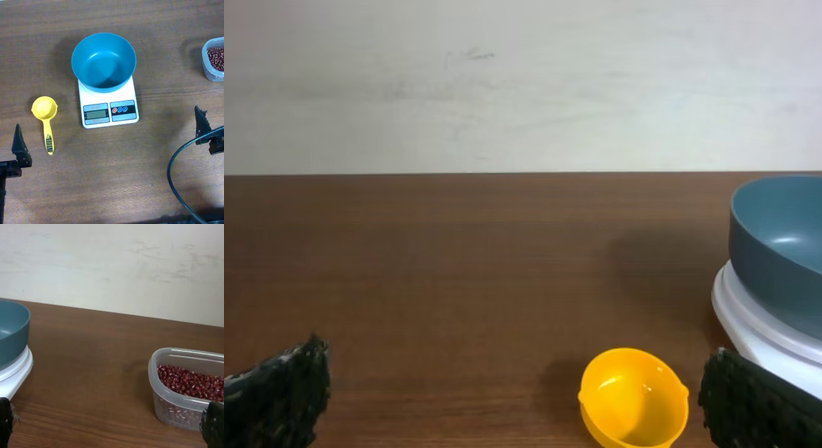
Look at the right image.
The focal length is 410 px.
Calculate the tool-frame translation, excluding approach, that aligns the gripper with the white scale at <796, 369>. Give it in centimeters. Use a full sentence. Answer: Depth aside, aligning with the white scale at <796, 369> needs a move of 18.8 centimeters right and 13.8 centimeters down.
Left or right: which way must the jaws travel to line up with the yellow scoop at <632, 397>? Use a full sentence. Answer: The lateral correction needed for the yellow scoop at <632, 397> is to the right.
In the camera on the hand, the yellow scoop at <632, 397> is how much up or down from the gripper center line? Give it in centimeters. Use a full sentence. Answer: According to the wrist camera, the yellow scoop at <632, 397> sits relative to the claw's center line at 14.9 centimeters down.
